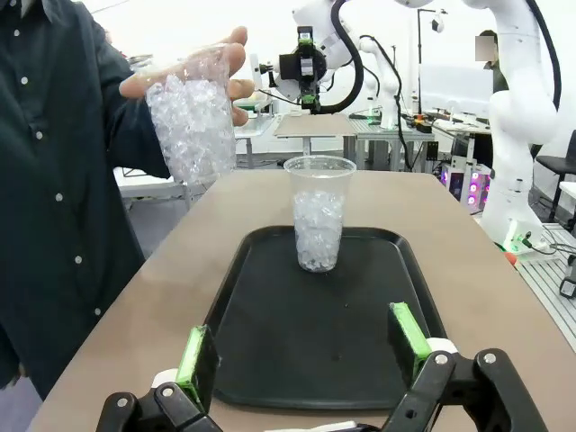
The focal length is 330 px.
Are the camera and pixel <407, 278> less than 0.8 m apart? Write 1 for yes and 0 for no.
1
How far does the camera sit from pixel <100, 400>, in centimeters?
About 25.5 cm from the camera.
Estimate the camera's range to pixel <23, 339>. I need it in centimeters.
Depth: 30.3 cm.
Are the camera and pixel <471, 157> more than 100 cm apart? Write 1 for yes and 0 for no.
1
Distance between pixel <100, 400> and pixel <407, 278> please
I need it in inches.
About 16.1 in.
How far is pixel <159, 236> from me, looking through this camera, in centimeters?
It's roughly 236.3 cm from the lens.
